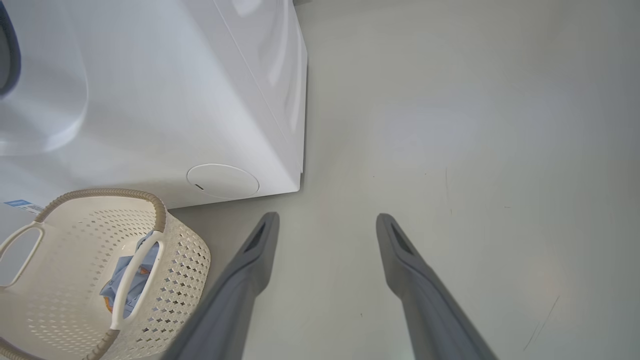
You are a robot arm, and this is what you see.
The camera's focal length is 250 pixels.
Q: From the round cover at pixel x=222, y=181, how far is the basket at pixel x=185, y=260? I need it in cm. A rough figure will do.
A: 12
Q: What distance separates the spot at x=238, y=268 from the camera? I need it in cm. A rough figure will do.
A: 7
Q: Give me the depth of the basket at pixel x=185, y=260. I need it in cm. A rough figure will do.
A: 33
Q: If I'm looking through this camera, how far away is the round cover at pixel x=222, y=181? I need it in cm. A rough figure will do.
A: 38
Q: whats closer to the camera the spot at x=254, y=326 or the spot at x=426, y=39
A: spot at x=254, y=326
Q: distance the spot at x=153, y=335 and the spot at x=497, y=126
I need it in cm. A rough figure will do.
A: 58
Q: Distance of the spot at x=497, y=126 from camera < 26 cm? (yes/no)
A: no
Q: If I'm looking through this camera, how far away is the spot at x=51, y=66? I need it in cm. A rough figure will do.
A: 22
